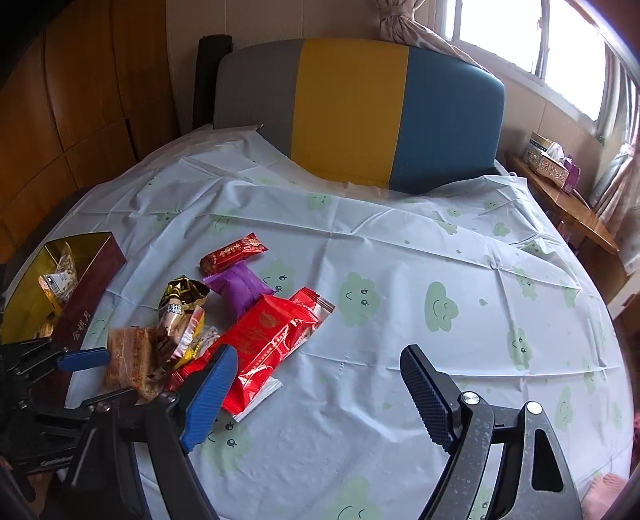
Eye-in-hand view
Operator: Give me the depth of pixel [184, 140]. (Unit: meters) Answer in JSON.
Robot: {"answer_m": 0.687}
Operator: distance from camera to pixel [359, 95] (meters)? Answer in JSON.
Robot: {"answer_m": 0.638}
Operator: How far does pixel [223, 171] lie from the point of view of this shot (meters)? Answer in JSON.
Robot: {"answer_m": 0.462}
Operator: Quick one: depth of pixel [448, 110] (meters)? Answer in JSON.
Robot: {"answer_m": 0.579}
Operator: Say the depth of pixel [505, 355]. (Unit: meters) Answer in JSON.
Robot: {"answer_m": 0.211}
